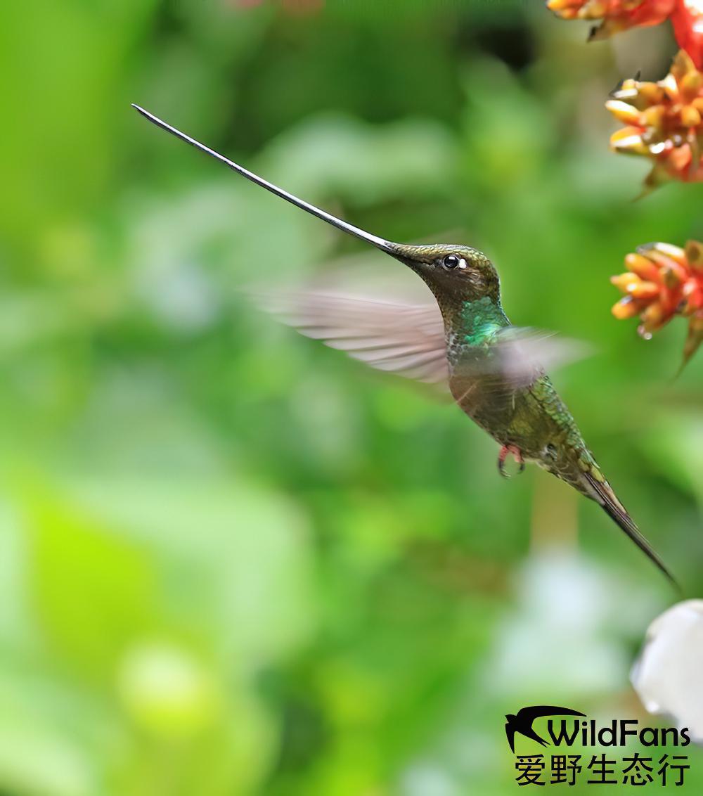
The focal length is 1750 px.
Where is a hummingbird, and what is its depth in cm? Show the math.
Position in the image: (458, 351)
Edges: (136, 108), (673, 578)
Apparent span = √((673 - 136)² + (578 - 108)²) = 714 px
True span ≈ 21.5 cm
Distance from the camera = focal length · true span / apparent span = 1750 · 21.5 / 714 = 52.7 cm
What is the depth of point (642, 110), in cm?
49.0
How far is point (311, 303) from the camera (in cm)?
56.1
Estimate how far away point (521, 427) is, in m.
0.537
